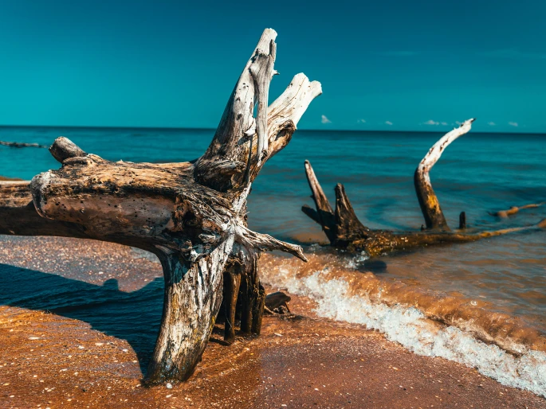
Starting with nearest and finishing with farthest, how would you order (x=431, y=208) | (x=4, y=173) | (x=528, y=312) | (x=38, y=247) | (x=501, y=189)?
(x=528, y=312) < (x=38, y=247) < (x=431, y=208) < (x=501, y=189) < (x=4, y=173)

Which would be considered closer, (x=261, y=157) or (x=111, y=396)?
(x=111, y=396)

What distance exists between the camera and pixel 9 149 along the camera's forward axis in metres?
39.4

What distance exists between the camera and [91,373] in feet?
10.8

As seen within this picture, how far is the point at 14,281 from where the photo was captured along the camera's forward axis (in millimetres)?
5357

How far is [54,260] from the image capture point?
20.6 ft

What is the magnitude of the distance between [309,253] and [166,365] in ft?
13.7

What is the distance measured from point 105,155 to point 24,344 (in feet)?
107

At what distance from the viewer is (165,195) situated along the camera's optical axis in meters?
3.25

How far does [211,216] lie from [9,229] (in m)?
2.24

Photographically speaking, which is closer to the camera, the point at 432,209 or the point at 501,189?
the point at 432,209

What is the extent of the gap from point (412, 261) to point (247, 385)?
4235 millimetres

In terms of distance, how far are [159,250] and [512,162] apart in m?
29.1

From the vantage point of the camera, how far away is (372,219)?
11384 mm

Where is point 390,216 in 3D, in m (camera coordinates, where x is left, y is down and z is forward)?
(-2.89, 0.29, 11.81)

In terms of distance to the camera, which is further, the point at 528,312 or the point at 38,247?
the point at 38,247

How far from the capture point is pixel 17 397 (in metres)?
2.95

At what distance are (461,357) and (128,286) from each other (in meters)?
3.57

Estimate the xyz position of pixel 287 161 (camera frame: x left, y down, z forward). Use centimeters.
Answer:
(-84, -258, 2816)

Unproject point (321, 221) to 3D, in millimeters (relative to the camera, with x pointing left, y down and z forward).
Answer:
(-787, 278, 7722)

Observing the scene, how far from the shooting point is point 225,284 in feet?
11.9

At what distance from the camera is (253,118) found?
3414 mm

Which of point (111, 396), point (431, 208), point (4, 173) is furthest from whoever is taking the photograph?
point (4, 173)
